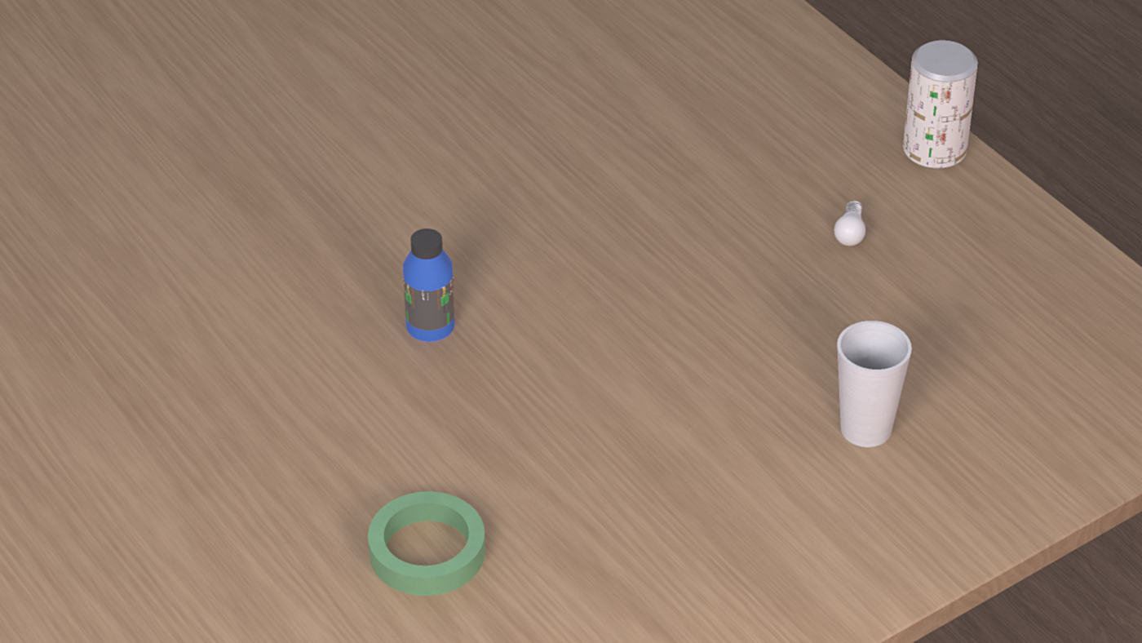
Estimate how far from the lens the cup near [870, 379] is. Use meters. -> 2.58 m
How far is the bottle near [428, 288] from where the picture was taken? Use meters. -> 2.71 m
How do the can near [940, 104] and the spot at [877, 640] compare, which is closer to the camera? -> the spot at [877, 640]
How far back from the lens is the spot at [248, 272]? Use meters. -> 2.83 m
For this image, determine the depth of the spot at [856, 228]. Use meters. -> 2.84 m
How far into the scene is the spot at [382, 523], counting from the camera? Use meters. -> 2.55 m
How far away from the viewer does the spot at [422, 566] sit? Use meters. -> 2.51 m
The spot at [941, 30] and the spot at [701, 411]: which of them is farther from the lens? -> the spot at [941, 30]
